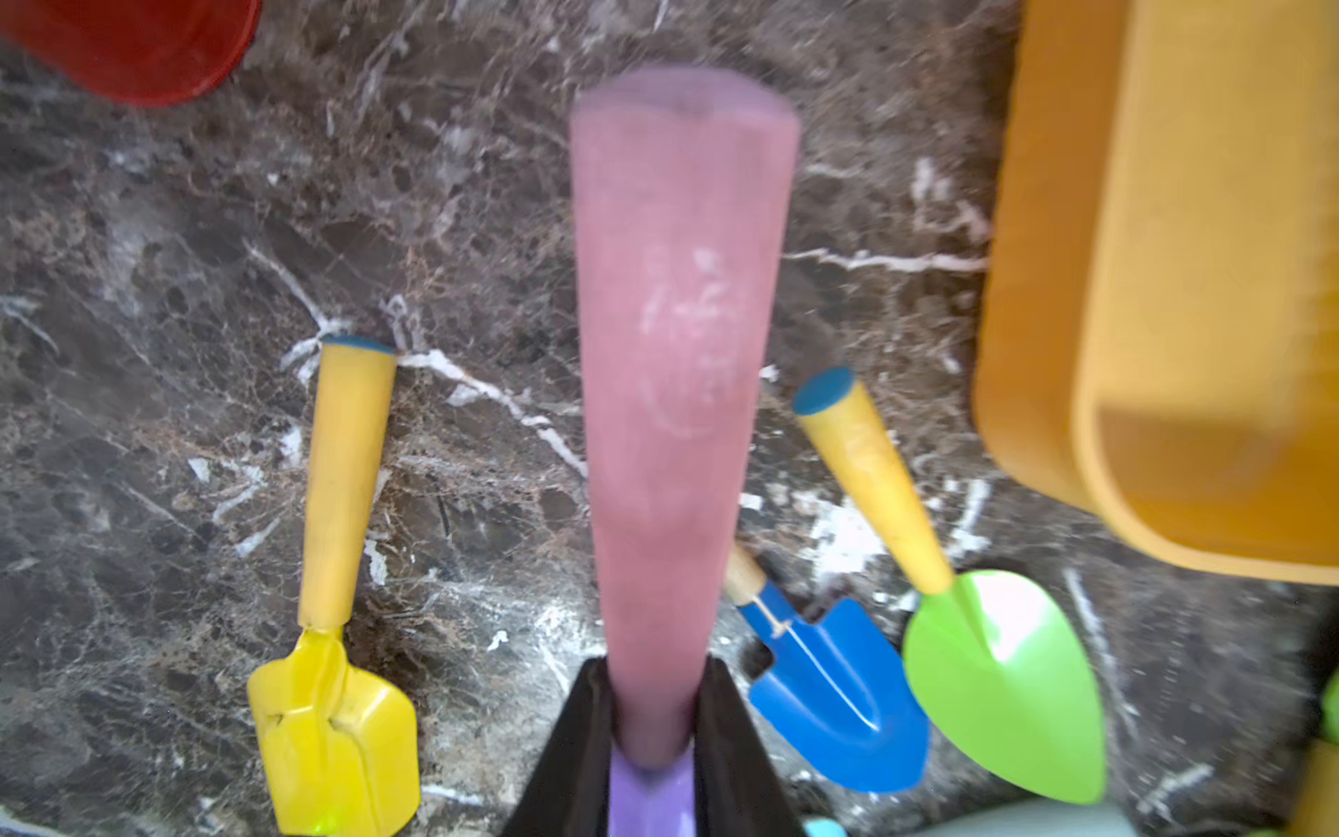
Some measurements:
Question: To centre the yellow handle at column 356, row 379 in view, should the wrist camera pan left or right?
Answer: Left

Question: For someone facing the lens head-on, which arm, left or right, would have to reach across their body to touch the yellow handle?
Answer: Left

